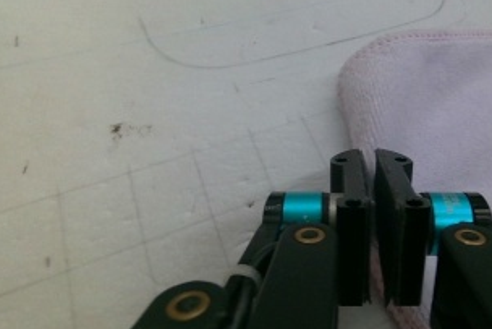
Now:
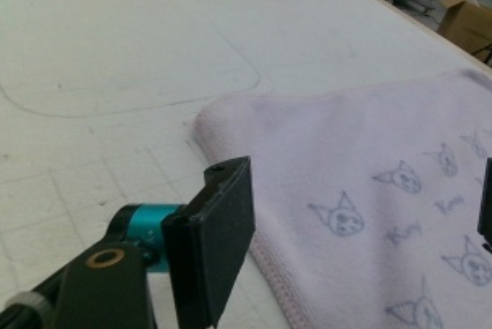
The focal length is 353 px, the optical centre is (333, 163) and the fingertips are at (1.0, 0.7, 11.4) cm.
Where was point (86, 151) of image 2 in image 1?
[231, 121]
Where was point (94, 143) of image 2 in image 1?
[240, 108]
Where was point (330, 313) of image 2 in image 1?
out of view
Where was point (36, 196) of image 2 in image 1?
[179, 189]
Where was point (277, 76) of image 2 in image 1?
out of view
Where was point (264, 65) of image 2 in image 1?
out of view
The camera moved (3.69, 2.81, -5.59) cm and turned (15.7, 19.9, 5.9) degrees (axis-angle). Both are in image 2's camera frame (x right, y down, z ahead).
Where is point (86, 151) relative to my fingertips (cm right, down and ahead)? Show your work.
In image 1: (231, 121)
Lens distortion: small
With the camera's turn undone = (231, 121) rotated by (-15.7, -19.9, -5.9) degrees = (75, 241)
Disparity in y = 241 - 151 = 90 px
Pixels from centre = 241 - 163 = 78 px
Depth = (focal length * move down - pixels from centre * move ahead) / disparity = (353 * 2.81 - 78 * (-5.59)) / 90 = (991.93 - (-436.02)) / 90 = 1427.95 / 90 = 15.9 cm
Right of the camera ~ -11.3 cm
Down from the camera ~ -0.6 cm
From the fingertips = (right, down, depth) - fingertips = (-11.3, -0.6, 15.9) - (1.0, 0.7, 11.4) = (-12.3, -1.3, 4.5) cm
Would the fingertips close on that exact spot? no
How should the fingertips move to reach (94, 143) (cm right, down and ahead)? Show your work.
In image 1: (240, 108)
Lens distortion: small
With the camera's turn undone = (240, 108) rotated by (-15.7, -19.9, -5.9) degrees = (88, 224)
Disparity in y = 224 - 143 = 81 px
Pixels from centre = 224 - 163 = 61 px
Depth = (focal length * move down - pixels from centre * move ahead) / disparity = (353 * 2.81 - 61 * (-5.59)) / 81 = (991.93 - (-340.99)) / 81 = 1332.92 / 81 = 16.5 cm
Right of the camera = (x - centre x) * depth / focal length = (94 - 333) * 16.5 / 353 = -11.2 cm
Down from the camera = (y - centre y) * depth / focal length = (143 - 163) * 16.5 / 353 = -0.9 cm
From the fingertips = (right, down, depth) - fingertips = (-11.2, -0.9, 16.5) - (1.0, 0.7, 11.4) = (-12.2, -1.6, 5.1) cm
Would the fingertips close on that exact spot? no
